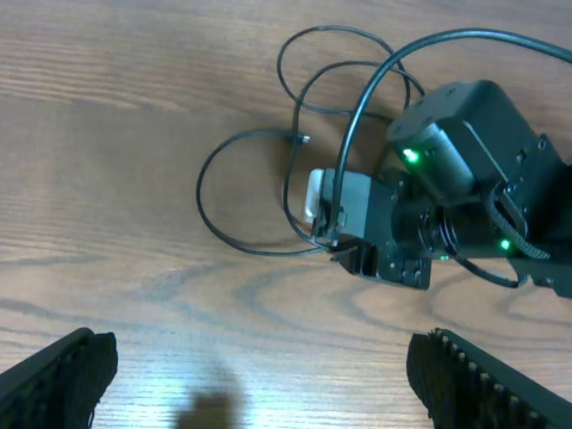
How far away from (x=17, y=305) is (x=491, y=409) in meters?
0.44

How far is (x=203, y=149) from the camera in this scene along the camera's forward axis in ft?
1.49

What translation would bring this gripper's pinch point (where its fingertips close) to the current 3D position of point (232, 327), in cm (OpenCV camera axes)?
(-5.1, 8.7, 31.7)

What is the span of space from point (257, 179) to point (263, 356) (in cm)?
19.9

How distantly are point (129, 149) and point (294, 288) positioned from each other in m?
0.25

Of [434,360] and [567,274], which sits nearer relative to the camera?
[434,360]

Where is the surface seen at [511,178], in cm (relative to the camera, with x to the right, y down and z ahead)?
(12.6, -2.0, 22.2)

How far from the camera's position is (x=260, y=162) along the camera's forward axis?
46.3 cm

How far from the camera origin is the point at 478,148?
21.7 cm

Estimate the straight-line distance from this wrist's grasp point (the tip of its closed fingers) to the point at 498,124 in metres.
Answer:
0.19

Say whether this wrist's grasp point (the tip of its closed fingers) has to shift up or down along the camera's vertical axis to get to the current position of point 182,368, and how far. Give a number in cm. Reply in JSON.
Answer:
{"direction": "down", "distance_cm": 12.6}

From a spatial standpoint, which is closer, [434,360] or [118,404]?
[434,360]

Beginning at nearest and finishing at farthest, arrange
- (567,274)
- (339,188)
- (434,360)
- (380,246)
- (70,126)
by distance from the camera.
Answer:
(434,360)
(567,274)
(339,188)
(380,246)
(70,126)

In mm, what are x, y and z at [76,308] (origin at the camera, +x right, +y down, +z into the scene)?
(-218, 97, 390)

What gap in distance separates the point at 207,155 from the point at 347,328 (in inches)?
9.98

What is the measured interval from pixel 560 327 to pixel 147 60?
597mm

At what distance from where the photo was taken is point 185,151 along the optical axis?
1.479ft

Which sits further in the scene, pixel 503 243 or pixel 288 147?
pixel 288 147

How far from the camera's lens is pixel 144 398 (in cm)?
38.1

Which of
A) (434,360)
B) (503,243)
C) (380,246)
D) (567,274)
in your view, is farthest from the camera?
(380,246)

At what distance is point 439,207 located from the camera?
0.941 ft

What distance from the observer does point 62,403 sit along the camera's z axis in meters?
0.08

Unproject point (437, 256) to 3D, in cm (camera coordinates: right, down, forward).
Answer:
(11.6, 3.2, 30.3)

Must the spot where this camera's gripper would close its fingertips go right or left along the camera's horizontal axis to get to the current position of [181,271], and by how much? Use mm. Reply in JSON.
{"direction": "left", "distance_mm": 108}

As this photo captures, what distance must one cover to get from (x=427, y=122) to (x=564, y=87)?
0.47m

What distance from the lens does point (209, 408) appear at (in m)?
0.39

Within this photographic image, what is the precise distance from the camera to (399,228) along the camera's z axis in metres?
0.32
